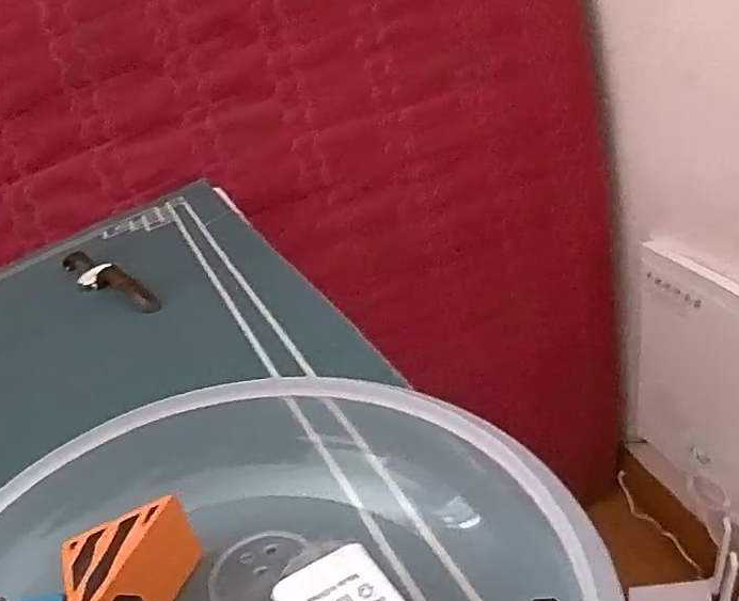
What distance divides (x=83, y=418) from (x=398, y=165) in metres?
0.501

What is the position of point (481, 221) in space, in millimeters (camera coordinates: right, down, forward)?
(135, -98, 791)

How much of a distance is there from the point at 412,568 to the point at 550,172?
69.7 cm

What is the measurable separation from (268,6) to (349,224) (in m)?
0.257

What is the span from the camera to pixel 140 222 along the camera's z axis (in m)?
0.590

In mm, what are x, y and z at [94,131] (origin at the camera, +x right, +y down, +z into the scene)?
(-269, -179, 607)

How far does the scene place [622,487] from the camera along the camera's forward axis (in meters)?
1.055

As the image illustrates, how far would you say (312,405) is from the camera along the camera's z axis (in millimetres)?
229

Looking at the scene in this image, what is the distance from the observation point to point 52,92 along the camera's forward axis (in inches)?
22.76

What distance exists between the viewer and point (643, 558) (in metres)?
0.940

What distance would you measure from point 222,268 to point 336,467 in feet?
0.804

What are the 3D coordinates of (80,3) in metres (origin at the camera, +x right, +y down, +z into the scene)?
(-0.271, -0.305, 0.558)

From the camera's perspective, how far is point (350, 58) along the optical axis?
673 mm

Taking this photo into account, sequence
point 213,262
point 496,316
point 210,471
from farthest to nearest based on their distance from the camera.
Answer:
point 496,316 → point 213,262 → point 210,471

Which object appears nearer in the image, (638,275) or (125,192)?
(125,192)

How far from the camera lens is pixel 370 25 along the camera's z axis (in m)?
0.667

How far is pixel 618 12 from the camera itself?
727mm

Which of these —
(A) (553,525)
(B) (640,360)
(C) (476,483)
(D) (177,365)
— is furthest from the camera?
(B) (640,360)

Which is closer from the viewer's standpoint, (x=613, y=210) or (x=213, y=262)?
(x=213, y=262)

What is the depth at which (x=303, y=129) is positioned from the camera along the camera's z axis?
681mm

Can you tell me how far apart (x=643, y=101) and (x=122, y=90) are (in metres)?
0.598

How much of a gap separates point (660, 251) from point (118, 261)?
65.1 centimetres

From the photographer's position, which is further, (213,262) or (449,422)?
(213,262)
